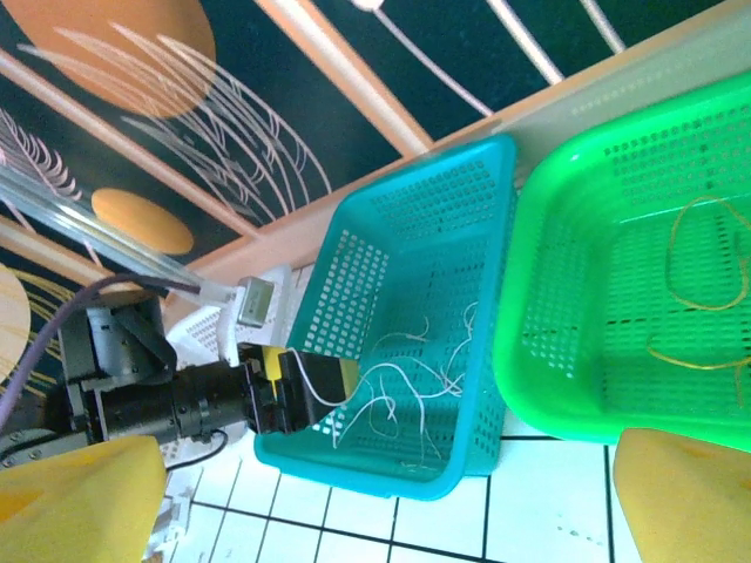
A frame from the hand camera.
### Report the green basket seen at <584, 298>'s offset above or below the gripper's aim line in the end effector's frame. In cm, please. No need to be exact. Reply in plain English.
It's 12 centimeters down.

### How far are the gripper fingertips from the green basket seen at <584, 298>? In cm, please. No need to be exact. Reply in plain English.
Around 37 centimeters, I'd say.

